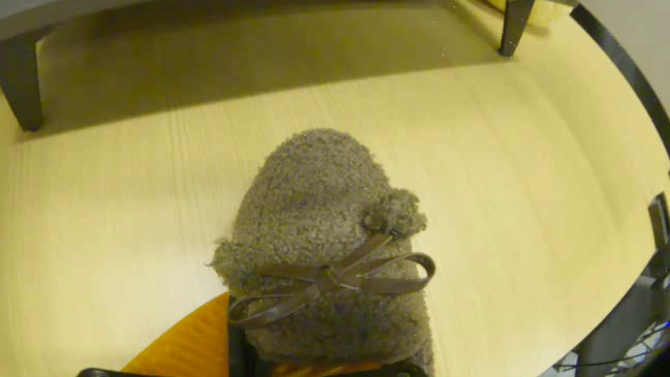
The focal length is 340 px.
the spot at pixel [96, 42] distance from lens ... 9.6 in
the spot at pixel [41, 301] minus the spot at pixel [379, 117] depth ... -5.1 in
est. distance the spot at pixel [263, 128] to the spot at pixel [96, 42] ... 8.6 in
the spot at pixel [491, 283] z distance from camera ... 9.5 in
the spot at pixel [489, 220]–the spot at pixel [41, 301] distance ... 13.9 in
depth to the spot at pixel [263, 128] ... 9.8 in
